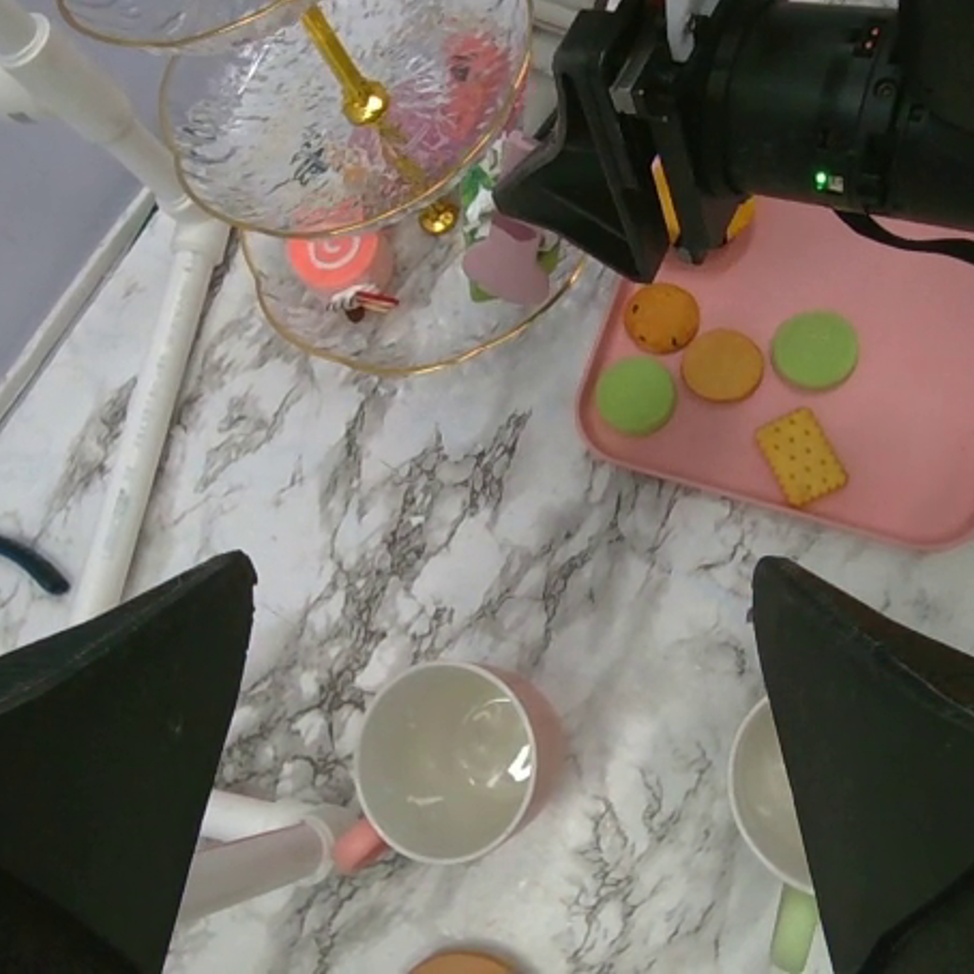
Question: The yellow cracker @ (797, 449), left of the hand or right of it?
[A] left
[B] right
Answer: B

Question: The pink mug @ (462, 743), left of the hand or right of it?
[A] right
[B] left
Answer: B

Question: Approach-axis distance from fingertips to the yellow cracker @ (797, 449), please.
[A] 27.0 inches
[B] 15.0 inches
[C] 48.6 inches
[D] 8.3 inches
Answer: D

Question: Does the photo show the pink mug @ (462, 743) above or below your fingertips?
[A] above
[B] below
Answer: B

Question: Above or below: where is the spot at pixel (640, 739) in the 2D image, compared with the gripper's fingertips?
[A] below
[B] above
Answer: A

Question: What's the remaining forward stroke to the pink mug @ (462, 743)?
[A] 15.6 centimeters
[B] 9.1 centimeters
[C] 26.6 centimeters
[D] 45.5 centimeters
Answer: B

